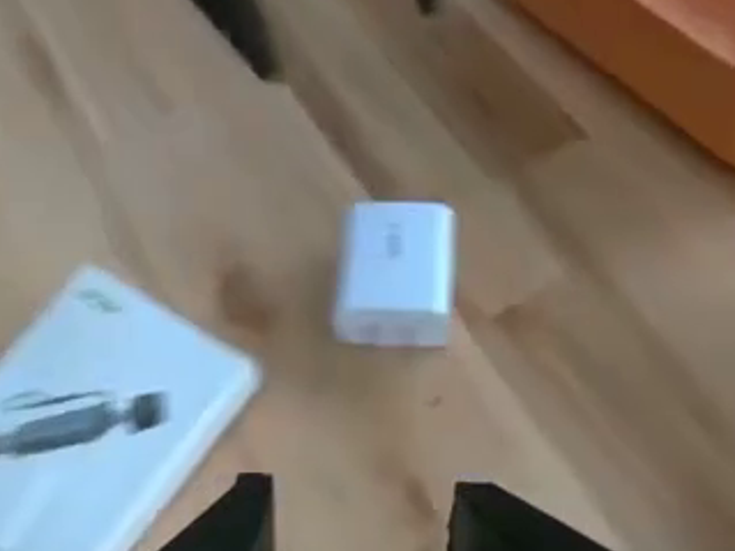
Q1. Of the white box seen at 21,501 and the white charger block seen at 395,280, which is physically wider?
A1. The white box.

Q2. The white charger block seen at 395,280 is fixed in place; which horizontal direction should the white box seen at 21,501 be shifted to reach it?
A2. Right.

Q3. Tell me whether the white box seen at 21,501 needs to go down or up in the image to reach the white charger block seen at 395,280.
A3. Up.

